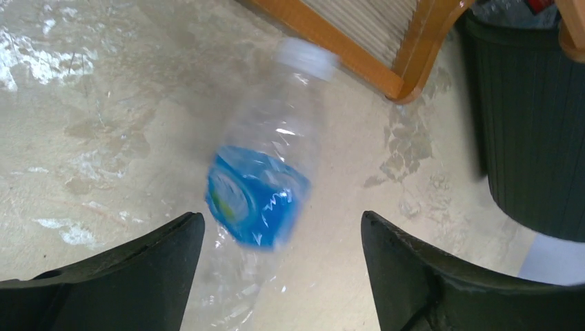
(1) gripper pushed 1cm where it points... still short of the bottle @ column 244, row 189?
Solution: yep
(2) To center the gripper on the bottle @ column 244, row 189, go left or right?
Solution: left
